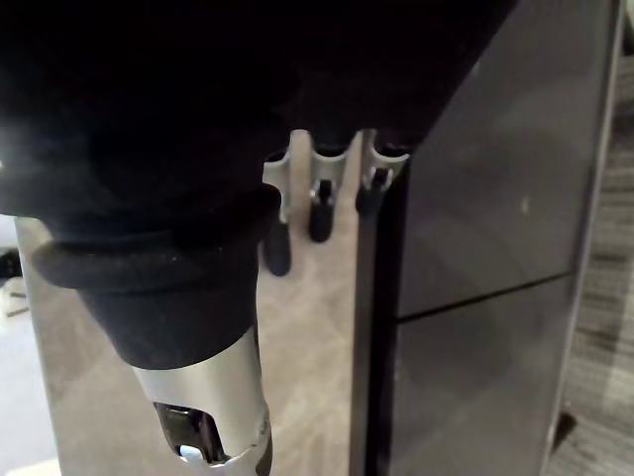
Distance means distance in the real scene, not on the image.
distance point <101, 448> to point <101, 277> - 0.17 meters.
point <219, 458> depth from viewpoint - 0.08 meters.
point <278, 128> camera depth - 0.06 meters.
